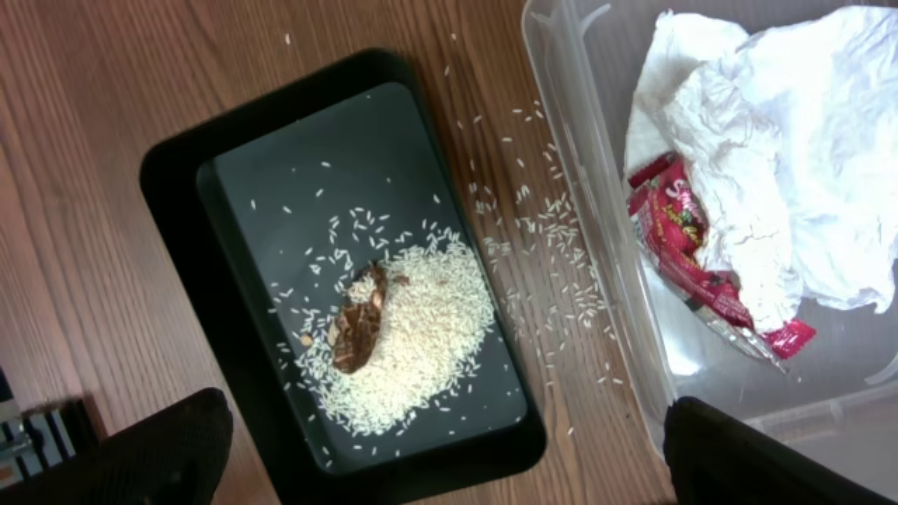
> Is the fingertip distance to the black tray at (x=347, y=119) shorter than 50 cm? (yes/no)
Yes
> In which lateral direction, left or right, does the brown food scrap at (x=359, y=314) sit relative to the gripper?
Left
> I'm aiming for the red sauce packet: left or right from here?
Right
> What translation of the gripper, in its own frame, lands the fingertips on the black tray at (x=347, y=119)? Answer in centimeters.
Left by 6.8 cm / up by 2.1 cm / forward by 23.3 cm
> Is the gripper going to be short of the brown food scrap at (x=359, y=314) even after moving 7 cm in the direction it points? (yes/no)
Yes
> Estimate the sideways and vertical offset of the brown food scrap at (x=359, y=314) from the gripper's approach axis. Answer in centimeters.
Left by 5.9 cm / down by 9.3 cm
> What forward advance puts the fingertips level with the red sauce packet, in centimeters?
17.6 cm
